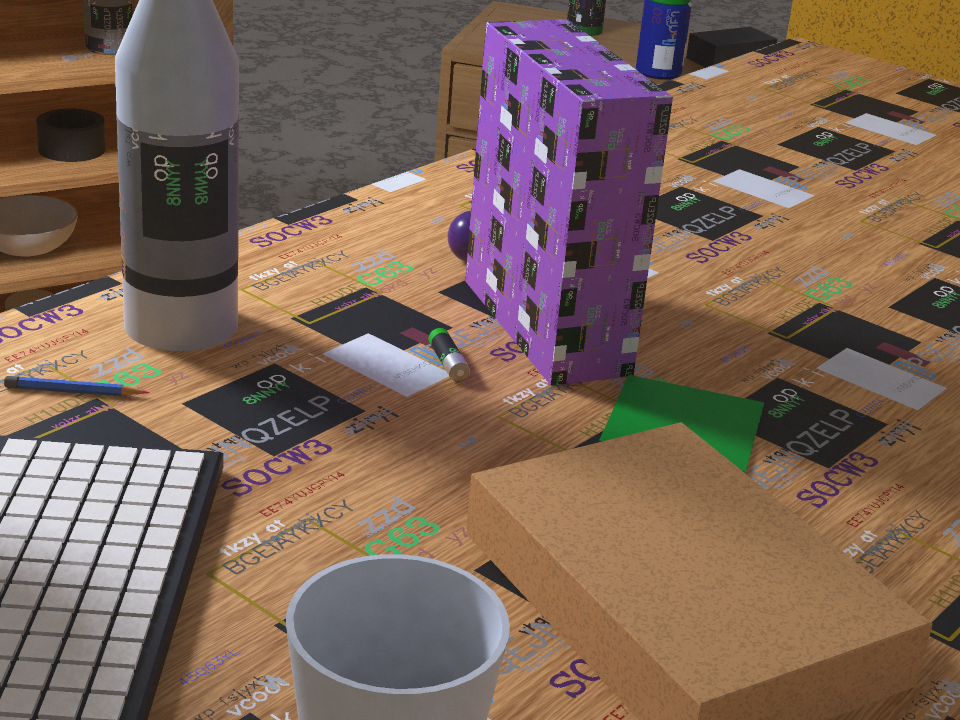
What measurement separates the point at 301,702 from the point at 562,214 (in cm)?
44.3

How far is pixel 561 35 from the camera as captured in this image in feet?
3.452

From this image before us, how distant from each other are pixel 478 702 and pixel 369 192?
2.427 feet

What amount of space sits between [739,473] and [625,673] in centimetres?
16.9

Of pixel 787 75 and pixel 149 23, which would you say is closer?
pixel 149 23

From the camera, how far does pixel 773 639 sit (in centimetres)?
74.7

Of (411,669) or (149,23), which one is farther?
(149,23)

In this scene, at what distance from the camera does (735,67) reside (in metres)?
1.677

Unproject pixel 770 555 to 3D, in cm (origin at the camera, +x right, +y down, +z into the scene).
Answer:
(14.9, 10.0, 80.8)

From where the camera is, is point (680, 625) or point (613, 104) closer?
point (680, 625)

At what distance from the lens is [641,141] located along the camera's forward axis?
966 mm

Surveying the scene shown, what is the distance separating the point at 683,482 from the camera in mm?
863

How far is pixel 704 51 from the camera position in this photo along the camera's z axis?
2504 mm

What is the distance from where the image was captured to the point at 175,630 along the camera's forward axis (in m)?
0.782

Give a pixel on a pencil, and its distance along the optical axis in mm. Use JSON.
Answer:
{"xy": [70, 386], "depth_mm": 973}

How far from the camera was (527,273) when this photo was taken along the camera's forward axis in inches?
41.20

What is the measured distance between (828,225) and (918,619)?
596mm

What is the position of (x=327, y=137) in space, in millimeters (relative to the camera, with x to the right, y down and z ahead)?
(-375, -547, 3865)
